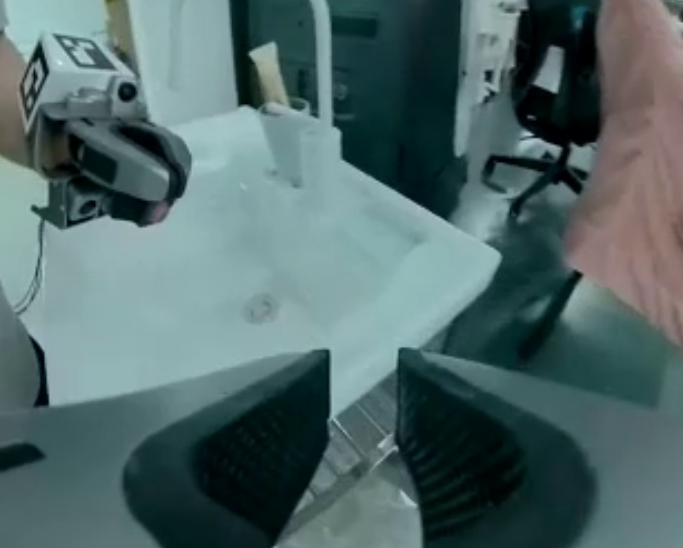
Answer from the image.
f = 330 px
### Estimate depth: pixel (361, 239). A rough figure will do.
Around 19 inches.

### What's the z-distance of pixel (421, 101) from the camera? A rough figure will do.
Around 28 inches.

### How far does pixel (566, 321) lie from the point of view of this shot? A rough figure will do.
Around 37 inches.

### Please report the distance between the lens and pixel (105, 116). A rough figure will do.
Around 9 inches.

